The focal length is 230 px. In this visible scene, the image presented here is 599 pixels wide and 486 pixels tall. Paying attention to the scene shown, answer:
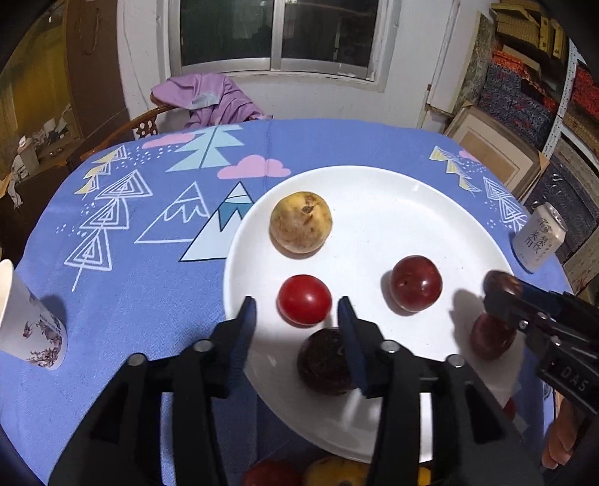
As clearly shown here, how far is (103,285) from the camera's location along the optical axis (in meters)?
0.152

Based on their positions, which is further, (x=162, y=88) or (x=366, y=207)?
(x=162, y=88)

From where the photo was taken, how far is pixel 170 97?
0.656m

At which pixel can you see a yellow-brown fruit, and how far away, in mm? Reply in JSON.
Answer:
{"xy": [300, 222], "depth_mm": 155}

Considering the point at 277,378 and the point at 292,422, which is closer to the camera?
the point at 292,422

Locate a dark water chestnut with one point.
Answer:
(324, 361)

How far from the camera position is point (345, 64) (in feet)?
3.106

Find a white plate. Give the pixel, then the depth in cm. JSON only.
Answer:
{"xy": [374, 194], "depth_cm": 22.2}

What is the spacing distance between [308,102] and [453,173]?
3.176 ft

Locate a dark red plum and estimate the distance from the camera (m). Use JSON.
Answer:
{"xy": [416, 283], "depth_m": 0.135}

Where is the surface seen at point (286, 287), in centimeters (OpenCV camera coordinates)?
(-0.5, 2.3, 12.9)

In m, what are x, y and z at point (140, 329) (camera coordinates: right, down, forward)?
(-0.117, 0.062, 0.136)

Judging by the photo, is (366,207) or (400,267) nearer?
(400,267)

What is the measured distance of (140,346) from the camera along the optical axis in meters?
0.128

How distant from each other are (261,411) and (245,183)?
219 millimetres

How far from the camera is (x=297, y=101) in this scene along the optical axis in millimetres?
1018

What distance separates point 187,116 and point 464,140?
149.3cm

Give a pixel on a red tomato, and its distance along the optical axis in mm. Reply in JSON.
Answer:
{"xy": [304, 299], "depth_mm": 122}

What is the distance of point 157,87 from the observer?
0.622 metres

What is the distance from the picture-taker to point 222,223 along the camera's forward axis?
207mm

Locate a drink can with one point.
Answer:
(539, 237)

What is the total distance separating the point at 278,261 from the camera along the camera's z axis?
6.75 inches

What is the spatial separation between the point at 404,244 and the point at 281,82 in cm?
111.3
